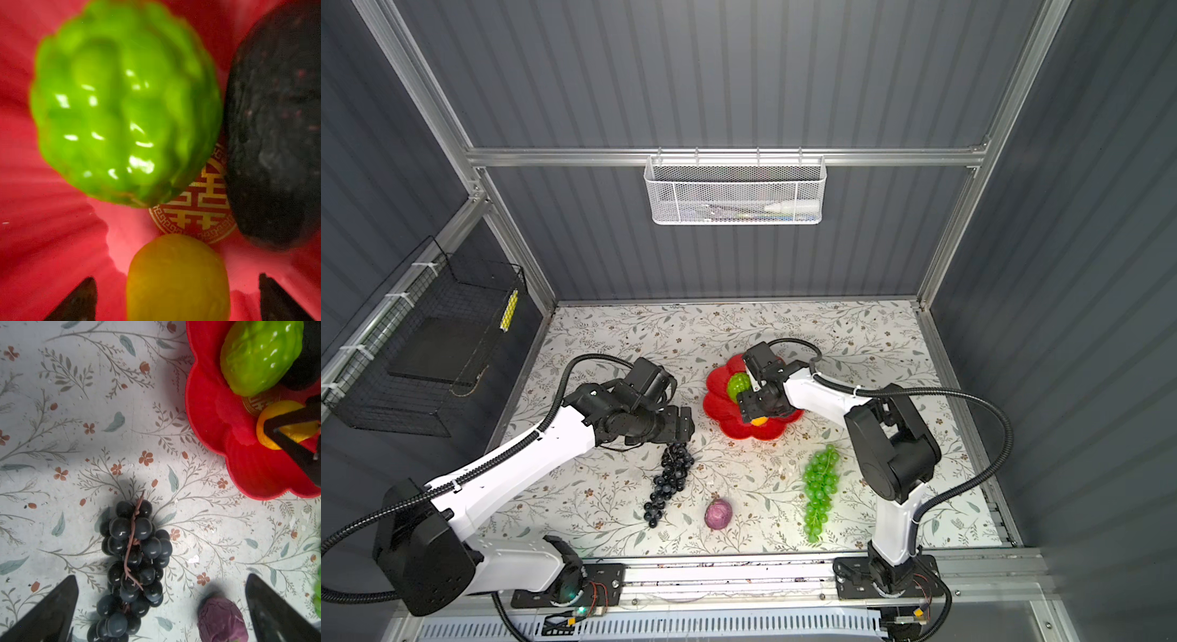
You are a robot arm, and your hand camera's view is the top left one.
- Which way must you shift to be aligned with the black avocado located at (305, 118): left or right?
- Right
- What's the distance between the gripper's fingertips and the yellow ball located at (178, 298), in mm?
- 14 mm
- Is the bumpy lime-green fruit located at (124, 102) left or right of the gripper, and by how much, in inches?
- 0.5 in left
